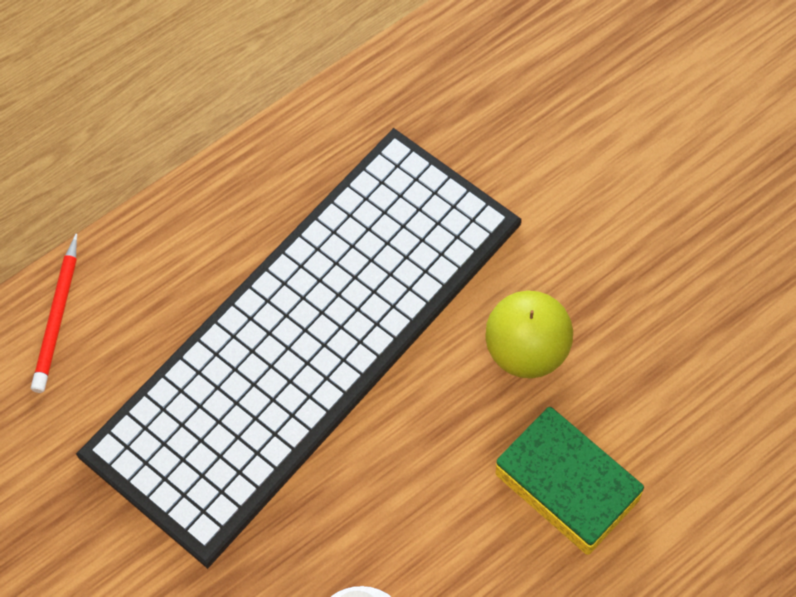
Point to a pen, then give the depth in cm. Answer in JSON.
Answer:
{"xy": [55, 319], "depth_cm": 121.1}

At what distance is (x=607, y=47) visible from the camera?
1.317m

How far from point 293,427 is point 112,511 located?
0.473 ft

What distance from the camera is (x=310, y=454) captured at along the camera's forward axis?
1.165 meters

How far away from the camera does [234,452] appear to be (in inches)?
45.45

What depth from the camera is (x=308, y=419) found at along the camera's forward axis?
1.164 metres

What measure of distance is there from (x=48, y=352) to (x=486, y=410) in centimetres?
33.1

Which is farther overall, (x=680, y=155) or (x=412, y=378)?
(x=680, y=155)

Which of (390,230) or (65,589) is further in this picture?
(390,230)

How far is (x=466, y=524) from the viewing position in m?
1.145

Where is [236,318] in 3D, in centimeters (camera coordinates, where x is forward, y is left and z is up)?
(120.0, 12.1, -1.5)

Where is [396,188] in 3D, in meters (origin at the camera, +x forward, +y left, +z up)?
(1.245, 0.001, 0.086)

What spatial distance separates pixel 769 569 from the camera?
1.126m

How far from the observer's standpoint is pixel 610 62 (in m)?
1.311

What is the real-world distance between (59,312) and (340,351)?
218 mm

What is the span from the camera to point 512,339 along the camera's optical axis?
1147 millimetres

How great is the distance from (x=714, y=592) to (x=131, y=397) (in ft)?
1.453
